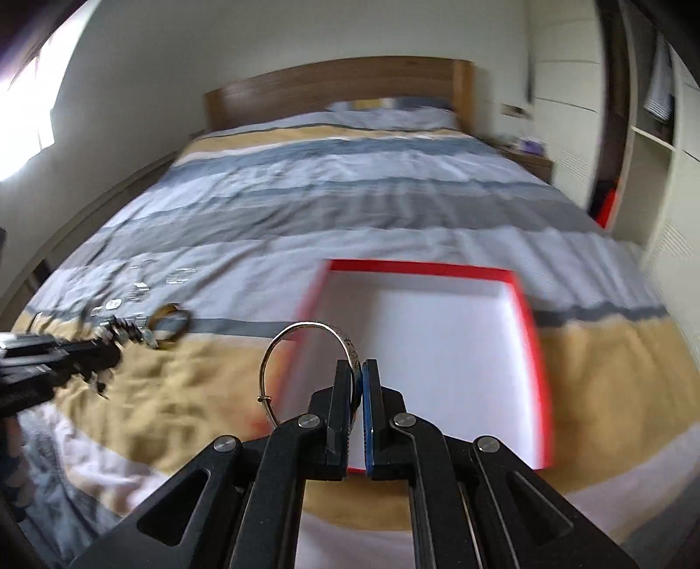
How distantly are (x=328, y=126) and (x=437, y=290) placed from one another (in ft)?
4.289

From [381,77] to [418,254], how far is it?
161.6cm

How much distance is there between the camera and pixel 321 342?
254 mm

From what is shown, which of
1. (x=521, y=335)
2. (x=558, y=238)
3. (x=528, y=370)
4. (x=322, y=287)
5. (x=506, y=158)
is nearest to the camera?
(x=528, y=370)

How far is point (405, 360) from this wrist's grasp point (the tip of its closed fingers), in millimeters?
119

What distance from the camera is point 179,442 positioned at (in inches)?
7.09

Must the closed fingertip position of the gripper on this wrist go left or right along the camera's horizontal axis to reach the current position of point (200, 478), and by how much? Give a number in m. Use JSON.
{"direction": "left", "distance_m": 0.043}

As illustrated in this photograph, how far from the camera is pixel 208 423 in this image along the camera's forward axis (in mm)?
196

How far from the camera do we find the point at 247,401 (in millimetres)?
216

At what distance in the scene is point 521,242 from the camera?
343mm

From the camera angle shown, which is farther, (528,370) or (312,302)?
(312,302)

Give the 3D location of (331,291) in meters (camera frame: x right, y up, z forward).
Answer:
(-0.027, 0.008, 0.292)

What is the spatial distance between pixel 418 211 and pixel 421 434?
16.62 inches

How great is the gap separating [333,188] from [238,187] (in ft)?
1.021

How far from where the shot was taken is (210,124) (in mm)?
1480

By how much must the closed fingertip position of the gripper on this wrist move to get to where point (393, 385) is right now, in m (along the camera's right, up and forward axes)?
(0.031, -0.038, 0.093)

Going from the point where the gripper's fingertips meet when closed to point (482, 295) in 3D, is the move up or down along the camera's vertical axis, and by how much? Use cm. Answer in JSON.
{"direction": "up", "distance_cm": 4.0}

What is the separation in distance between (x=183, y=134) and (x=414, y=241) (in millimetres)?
2275

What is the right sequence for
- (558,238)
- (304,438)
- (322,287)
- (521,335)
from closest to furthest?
(304,438) → (521,335) → (322,287) → (558,238)

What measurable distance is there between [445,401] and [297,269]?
244mm

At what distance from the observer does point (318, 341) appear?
0.834 ft

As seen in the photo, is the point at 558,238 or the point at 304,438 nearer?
the point at 304,438

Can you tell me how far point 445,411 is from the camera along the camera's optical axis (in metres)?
0.198

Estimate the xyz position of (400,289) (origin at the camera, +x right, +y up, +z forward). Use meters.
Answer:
(0.049, 0.009, 0.298)

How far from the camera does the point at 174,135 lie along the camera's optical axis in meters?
1.540

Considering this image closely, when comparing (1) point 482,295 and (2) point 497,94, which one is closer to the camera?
(1) point 482,295

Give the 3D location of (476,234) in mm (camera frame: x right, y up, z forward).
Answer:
(182, 96, 372)
